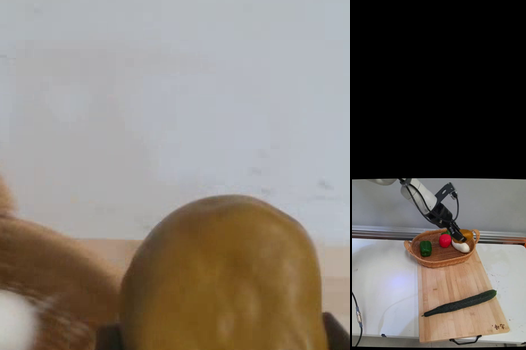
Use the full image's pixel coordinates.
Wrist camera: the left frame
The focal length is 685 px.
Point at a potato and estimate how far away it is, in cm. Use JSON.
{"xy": [224, 326], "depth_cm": 15.6}
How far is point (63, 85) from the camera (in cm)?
51.0
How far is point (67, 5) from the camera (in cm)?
55.1
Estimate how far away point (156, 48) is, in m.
0.528
